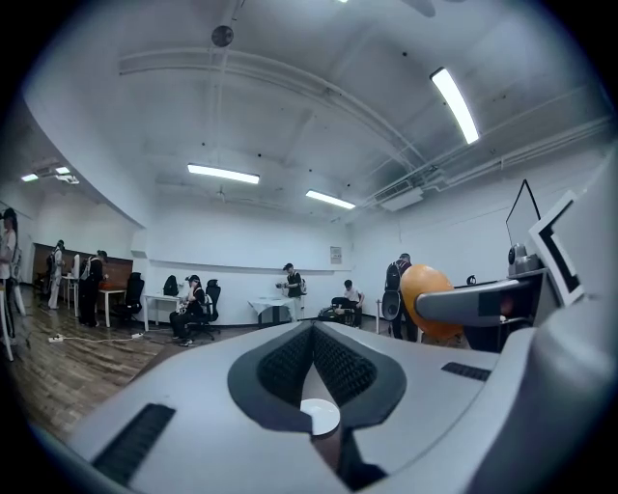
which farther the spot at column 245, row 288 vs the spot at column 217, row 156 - the spot at column 245, row 288
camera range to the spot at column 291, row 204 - 4.33m
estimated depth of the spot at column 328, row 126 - 2.15m
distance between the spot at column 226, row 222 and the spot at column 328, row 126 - 3.32m
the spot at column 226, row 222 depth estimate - 3.60m
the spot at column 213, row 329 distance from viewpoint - 2.82m
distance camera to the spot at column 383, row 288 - 4.04m
